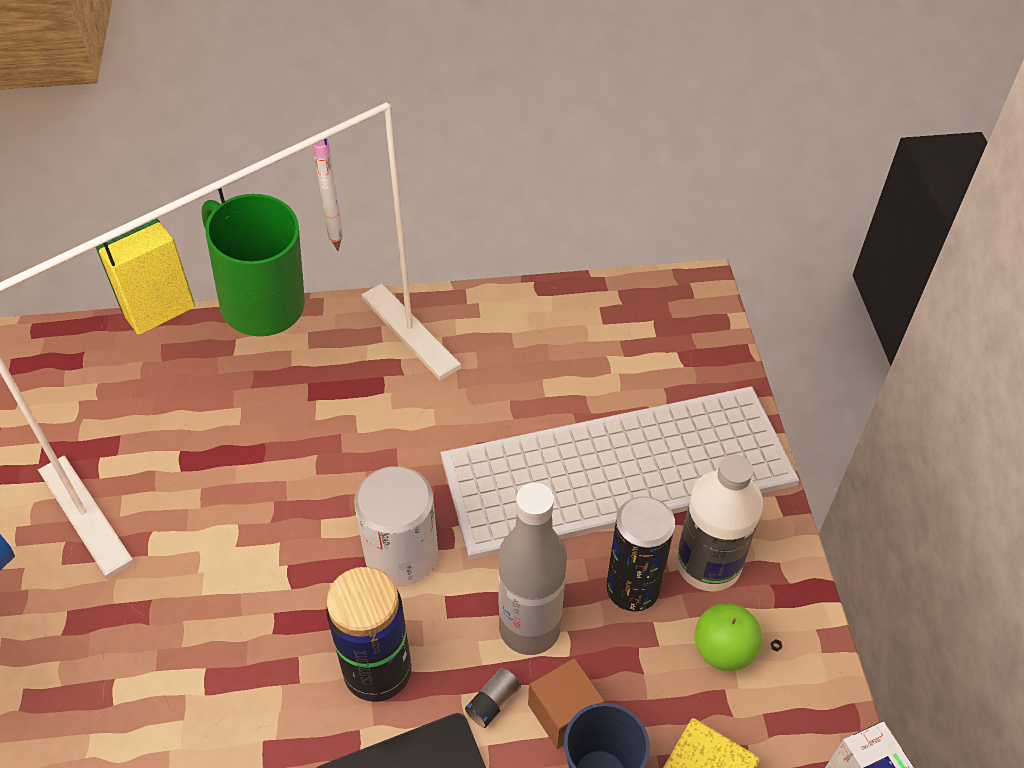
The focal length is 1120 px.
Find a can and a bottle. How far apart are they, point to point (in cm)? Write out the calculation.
Can: at (639, 553), depth ~ 100.1 cm
Bottle: at (719, 525), depth ~ 101.5 cm
Difference in the image plane ~ 7.8 cm
Depth difference = 101.5 - 100.1 = 1.4 cm
Straight-line distance = sqrt(difference in the image plane**2 + depth difference**2) = sqrt(7.8**2 + 1.4**2) = 7.9 cm
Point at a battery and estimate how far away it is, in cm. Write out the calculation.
Position in the image: (493, 697)
Edge pixels: (473, 720), (513, 675)
Size in pixels = sqrt((513 - 473)**2 + (720 - 675)**2) = 60 px
True size ~ 5.4 cm
Depth = focal length * true size / size in pixels = 1120 * 5.4 / 60 = 100.8 cm
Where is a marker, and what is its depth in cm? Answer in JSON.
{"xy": [328, 192], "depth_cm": 107.7}
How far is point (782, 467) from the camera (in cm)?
117.9
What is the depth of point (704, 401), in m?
1.233
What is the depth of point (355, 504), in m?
1.042
